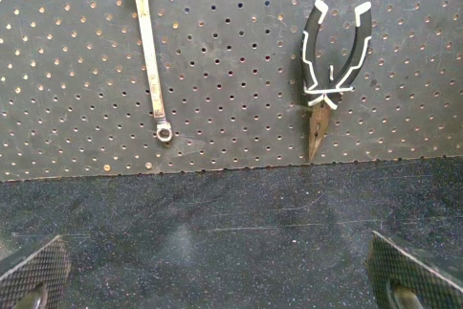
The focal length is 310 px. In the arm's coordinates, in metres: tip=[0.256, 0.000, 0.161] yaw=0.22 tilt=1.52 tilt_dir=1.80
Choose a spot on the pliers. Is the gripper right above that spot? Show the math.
Pliers: at (360, 53)
Where the gripper would land: below the image
Error right in the image ≈ 0.121 m
Error up in the image ≈ 0.219 m
Image right, in the arm's axes = (cos(yaw), sin(yaw)) = (cos(0.22), sin(0.22)) = (0.976, 0.218)
Image up, in the arm's axes = (-sin(yaw), cos(yaw)) = (-0.218, 0.976)
Move = error right × image right + error up × image up = 0.121 × (0.976, 0.218) + 0.219 × (-0.218, 0.976) = (0.070, 0.240) m
New position = tip + move = (0.256, 0.000) + (0.070, 0.240) = (0.326, 0.240) m
Length of the move = √(0.070² + 0.240²) = 0.250 m
Lined up (within 0.02 m)? 0.250 ≥ 0.02, so no
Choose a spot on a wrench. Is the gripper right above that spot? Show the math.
Wrench: at (148, 51)
Where the gripper would land: below the image
Error right in the image ≈ -0.078 m
Error up in the image ≈ 0.246 m
Image right, in the arm's axes = (cos(yaw), sin(yaw)) = (cos(0.22), sin(0.22)) = (0.976, 0.218)
Image up, in the arm's axes = (-sin(yaw), cos(yaw)) = (-0.218, 0.976)
Move = error right × image right + error up × image up = -0.078 × (0.976, 0.218) + 0.246 × (-0.218, 0.976) = (-0.130, 0.223) m
New position = tip + move = (0.256, 0.000) + (-0.130, 0.223) = (0.126, 0.223) m
Length of the move = √((-0.130)² + 0.223²) = 0.258 m
Lined up (within 0.02 m)? 0.258 ≥ 0.02, so no
